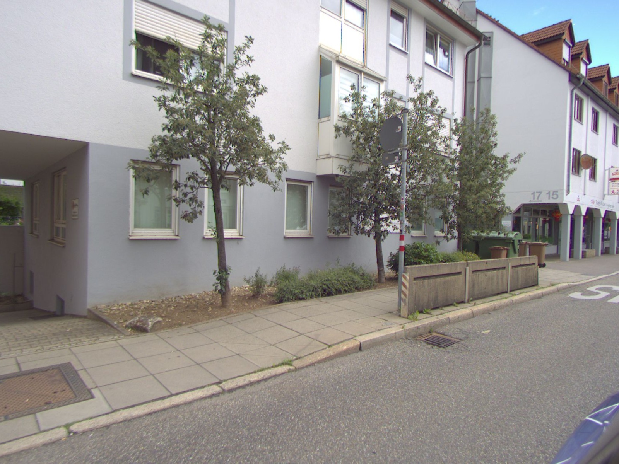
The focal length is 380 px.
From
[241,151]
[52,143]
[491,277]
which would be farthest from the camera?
[491,277]

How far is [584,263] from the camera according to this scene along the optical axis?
61.3 ft

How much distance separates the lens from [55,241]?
8.41 meters

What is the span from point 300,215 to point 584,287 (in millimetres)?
8239

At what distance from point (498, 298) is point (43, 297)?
36.8 ft

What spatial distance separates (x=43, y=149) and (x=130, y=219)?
7.77ft

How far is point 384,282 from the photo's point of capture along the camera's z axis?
9722 millimetres

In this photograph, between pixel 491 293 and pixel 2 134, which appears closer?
pixel 2 134

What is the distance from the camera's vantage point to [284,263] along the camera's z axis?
9.28 meters

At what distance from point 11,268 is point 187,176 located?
1106 centimetres

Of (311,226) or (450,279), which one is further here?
(311,226)

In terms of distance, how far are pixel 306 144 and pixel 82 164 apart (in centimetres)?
506

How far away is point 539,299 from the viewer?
9.08 metres

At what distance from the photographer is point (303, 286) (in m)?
7.15

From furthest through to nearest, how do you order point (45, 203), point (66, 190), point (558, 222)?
point (558, 222) > point (45, 203) > point (66, 190)

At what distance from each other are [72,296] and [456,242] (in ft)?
42.1

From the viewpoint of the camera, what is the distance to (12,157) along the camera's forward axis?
27.3 ft

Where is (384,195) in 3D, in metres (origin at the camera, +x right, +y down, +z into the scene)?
(1.65, -0.77, 8.58)

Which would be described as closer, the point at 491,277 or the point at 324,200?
the point at 491,277

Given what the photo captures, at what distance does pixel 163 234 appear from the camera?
23.8ft

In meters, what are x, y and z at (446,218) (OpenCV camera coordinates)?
(4.51, -0.43, 12.94)

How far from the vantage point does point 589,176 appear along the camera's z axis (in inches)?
881

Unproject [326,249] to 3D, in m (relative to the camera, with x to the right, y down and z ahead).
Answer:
(0.44, 0.46, 10.24)
